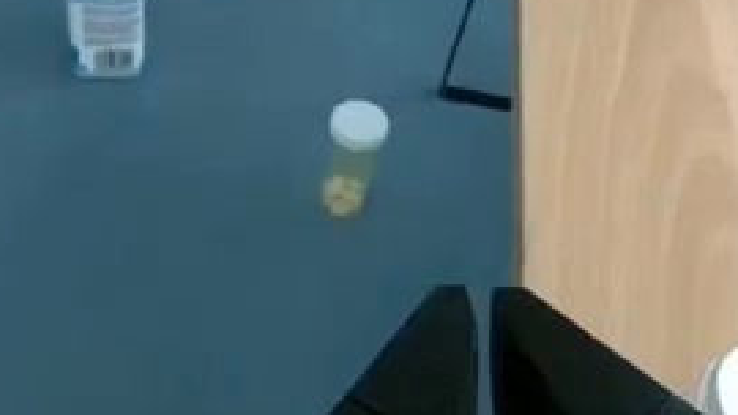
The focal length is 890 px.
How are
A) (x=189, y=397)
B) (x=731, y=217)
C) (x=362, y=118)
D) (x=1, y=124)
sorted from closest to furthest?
(x=731, y=217)
(x=189, y=397)
(x=362, y=118)
(x=1, y=124)

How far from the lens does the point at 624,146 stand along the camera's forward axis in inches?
11.79

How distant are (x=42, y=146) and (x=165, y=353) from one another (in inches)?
5.13

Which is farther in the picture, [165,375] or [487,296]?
[487,296]

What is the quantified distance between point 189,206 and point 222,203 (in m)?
0.02

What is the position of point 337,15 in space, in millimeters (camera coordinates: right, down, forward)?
(-19, -118, 543)

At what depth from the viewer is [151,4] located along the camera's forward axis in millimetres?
519

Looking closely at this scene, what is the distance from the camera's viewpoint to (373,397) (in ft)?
0.25

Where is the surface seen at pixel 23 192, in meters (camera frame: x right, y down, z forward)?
(-0.160, -0.007, 0.420)

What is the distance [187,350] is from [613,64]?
0.694ft

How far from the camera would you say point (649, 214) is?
11.05 inches

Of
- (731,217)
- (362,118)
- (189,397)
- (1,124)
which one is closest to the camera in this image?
(731,217)

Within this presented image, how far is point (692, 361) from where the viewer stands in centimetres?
24.7

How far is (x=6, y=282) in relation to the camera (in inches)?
15.31

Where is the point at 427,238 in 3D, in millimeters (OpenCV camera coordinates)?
(30, 15, 447)

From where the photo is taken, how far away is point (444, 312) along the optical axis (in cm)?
9.6

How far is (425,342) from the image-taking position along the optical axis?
0.09 metres

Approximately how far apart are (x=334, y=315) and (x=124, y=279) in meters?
0.09

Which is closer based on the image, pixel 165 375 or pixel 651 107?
pixel 651 107

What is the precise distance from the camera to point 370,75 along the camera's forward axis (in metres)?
0.52

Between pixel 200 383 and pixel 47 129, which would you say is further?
pixel 47 129

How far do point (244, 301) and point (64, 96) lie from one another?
151 mm

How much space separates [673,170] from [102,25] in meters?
0.29
